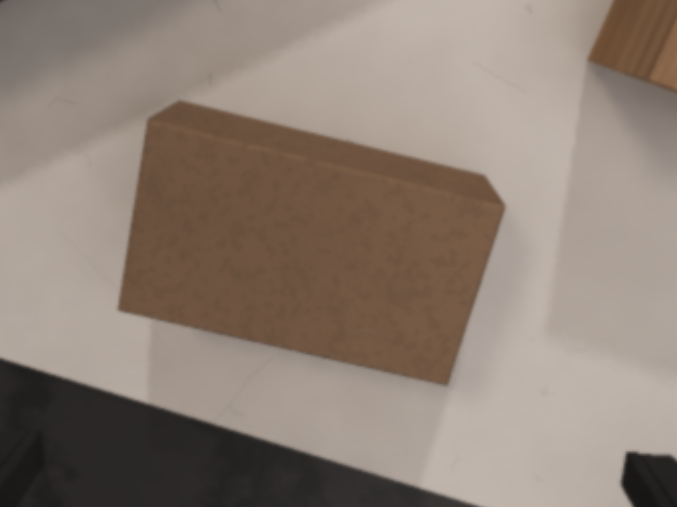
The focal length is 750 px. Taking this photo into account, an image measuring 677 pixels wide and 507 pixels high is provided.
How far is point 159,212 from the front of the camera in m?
0.154

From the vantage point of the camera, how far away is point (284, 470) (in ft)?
0.688

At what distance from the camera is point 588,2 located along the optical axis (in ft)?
0.541

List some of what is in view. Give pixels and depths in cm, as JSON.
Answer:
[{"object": "box", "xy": [307, 242], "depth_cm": 15.5}]

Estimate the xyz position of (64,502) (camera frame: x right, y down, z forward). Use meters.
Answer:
(-0.079, 0.071, 0.215)

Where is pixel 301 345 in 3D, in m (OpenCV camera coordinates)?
(-0.008, 0.020, 0.163)

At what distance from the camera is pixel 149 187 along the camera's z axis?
0.498 ft

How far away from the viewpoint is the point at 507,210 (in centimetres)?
18.1

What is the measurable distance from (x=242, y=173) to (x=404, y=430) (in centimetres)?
9.1

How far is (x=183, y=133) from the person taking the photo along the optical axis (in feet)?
0.485

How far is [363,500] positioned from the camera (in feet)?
0.696

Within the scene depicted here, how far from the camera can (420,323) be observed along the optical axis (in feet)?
0.525
